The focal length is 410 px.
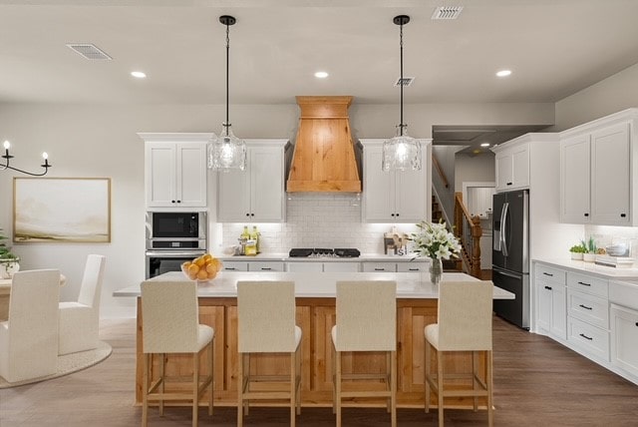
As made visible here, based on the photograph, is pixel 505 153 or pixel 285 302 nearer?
pixel 285 302

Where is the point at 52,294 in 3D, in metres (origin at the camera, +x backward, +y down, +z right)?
(-3.70, 0.73, -2.40)

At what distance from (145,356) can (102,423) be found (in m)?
0.63

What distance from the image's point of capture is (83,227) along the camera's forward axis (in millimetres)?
5879

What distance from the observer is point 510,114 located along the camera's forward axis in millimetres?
5863

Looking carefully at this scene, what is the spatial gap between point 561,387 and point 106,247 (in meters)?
5.77

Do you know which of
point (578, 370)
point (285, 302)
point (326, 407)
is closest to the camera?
point (285, 302)

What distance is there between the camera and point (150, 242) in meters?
5.14

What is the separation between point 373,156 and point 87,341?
3995 mm

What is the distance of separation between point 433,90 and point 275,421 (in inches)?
165

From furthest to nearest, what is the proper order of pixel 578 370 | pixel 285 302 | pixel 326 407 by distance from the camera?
pixel 578 370 > pixel 326 407 > pixel 285 302

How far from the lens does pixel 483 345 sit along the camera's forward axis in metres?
2.70

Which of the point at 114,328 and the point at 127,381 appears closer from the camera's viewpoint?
the point at 127,381

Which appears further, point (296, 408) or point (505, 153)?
point (505, 153)

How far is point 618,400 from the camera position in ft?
10.8

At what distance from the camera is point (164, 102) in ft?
19.1

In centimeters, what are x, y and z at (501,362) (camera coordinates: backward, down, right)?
(-413, 150, 184)

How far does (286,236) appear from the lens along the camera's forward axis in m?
5.86

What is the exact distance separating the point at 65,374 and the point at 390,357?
9.83ft

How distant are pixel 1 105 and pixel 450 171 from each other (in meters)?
8.79

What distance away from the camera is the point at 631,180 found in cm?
394

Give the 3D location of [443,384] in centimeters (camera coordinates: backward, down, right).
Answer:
(-295, 122, 89)

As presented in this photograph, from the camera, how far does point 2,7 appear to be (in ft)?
10.4
